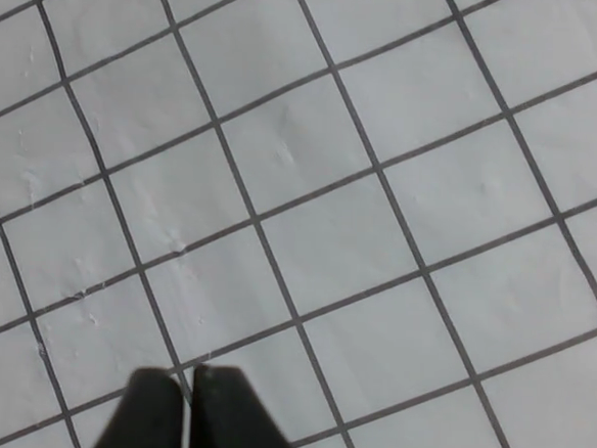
Input: How far into the scene is the spot at 428,83, counting from the camera (centimetres)? Tell me briefly.
Output: 33.8 centimeters from the camera.
Input: How far do you reckon the spot at 175,349 is from the spot at 428,83 (centimetres)? Tell me briefly.
Output: Close to 13.2 centimeters.
Input: how far away is the spot at 328,191 from the camera in this shot
Use centimetres. Tell me briefly.
Output: About 33.7 centimeters from the camera.
Input: how far away is the spot at 545,3 from the camera in this shot
Use centimetres. Tell me briefly.
Output: Around 33.8 centimeters.
Input: Depth of the spot at 434,138 from the viewer (centimetres)? Answer in a sentence.
Output: The depth is 33.6 centimeters.
Input: Between the spot at 545,3 and the spot at 496,446, what's the distance (centimetres)? Tell me briefly.
Output: About 15.4 centimeters apart.
